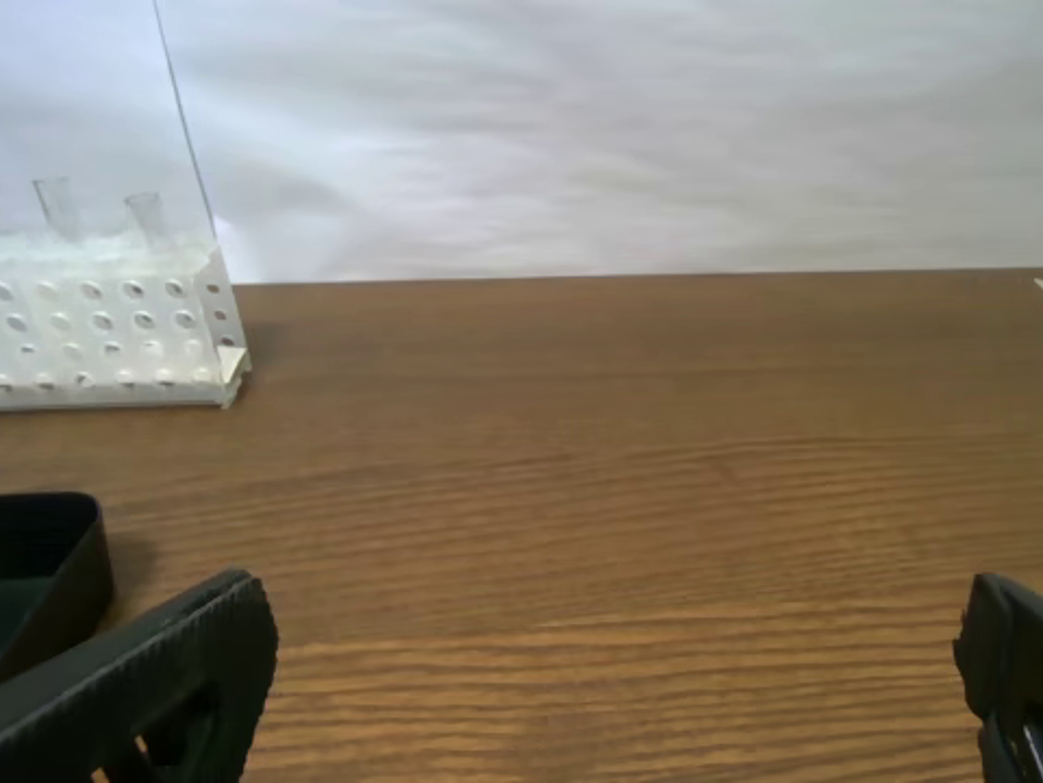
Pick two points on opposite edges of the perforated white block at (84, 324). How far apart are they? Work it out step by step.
Physical size: about 9.6 cm
Opposite edges: (84, 242), (84, 405)
Apparent size = 405 - 242 = 163 px
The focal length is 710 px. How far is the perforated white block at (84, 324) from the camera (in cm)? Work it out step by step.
Depth = focal length * physical size / apparent size = 710 * 9.6 / 163 = 41.8 cm
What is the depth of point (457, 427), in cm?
42.9
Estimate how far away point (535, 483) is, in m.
0.389
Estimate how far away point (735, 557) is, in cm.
34.7
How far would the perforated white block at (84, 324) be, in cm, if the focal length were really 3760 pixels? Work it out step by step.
Depth = focal length * physical size / apparent size = 3760 * 9.6 / 163 = 221.4 cm
